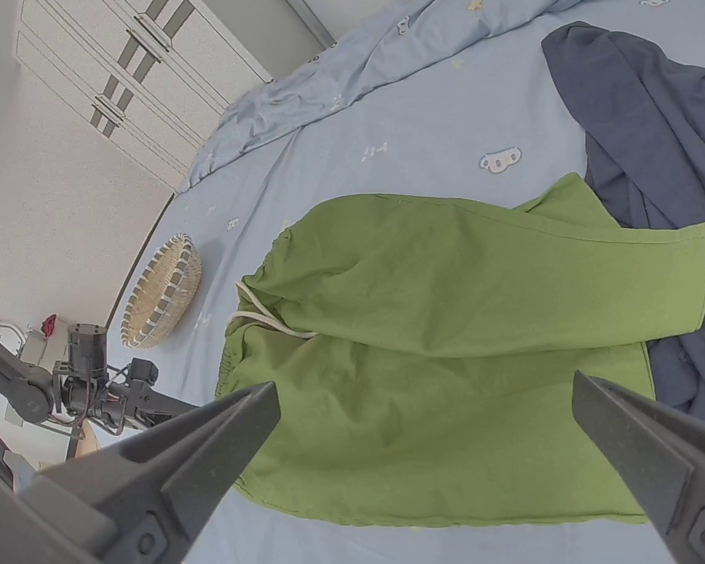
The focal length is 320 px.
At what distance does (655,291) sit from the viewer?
5.89 inches

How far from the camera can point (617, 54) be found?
8.66 inches

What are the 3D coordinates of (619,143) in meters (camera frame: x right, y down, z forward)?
(0.253, -0.127, 0.216)

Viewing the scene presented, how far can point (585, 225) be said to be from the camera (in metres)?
0.218

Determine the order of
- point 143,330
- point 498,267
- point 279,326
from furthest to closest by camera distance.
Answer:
point 143,330
point 279,326
point 498,267

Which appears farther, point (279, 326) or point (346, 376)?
point (279, 326)

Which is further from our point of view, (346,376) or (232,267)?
(232,267)

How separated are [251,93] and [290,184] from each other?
897 mm

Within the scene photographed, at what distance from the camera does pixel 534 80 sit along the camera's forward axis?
1.083 ft

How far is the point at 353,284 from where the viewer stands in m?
0.331

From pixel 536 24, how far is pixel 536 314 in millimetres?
532

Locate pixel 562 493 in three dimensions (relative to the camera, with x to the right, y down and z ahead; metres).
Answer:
(0.124, 0.142, 0.158)

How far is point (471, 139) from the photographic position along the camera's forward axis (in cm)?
36.0

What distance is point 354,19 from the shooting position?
4.307 feet

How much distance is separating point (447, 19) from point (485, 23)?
0.085 m

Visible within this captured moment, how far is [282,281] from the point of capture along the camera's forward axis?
0.383 m

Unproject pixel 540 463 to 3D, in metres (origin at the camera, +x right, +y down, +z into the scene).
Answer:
(0.118, 0.127, 0.178)

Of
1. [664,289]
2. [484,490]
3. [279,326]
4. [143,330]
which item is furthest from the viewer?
[143,330]

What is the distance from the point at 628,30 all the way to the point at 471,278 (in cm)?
44.7

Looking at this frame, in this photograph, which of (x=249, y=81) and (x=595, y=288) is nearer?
(x=595, y=288)

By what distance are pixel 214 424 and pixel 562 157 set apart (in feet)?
1.155

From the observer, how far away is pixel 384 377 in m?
0.293

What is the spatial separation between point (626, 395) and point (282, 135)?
0.895 meters
